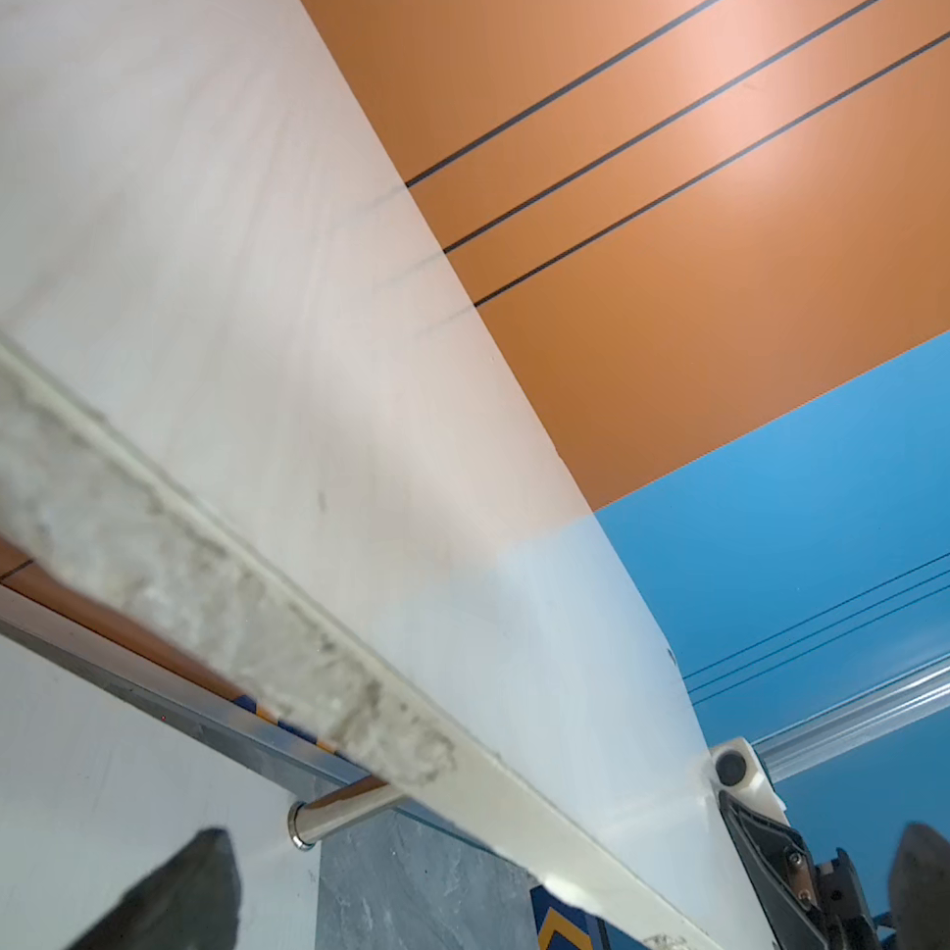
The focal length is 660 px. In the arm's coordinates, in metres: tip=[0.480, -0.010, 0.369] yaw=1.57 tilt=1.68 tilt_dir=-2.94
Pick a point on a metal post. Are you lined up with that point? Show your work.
Metal post: pixel (326, 815)
Spot straight below the gripper: left of the image
Offset right in the image ≈ 0.133 m
Offset up in the image ≈ 0.307 m
Image right, in the arm's axes = (cos(yaw), sin(yaw)) = (cos(1.57), sin(1.57)) = (0.001, 1.000)
Image up, in the arm's axes = (-sin(yaw), cos(yaw)) = (-1.000, 0.001)
Move = offset right * image right + offset up * image up = 0.133 * (0.001, 1.000) + 0.307 * (-1.000, 0.001) = (-0.307, 0.133) m
Goal = tip + move = (0.480, -0.010) + (-0.307, 0.133) = (0.173, 0.123) m
Distance to move = sqrt((-0.307)^2 + 0.133^2) = 0.335 m
Lined up (within 0.02 m)? 0.335 >= 0.02, so no
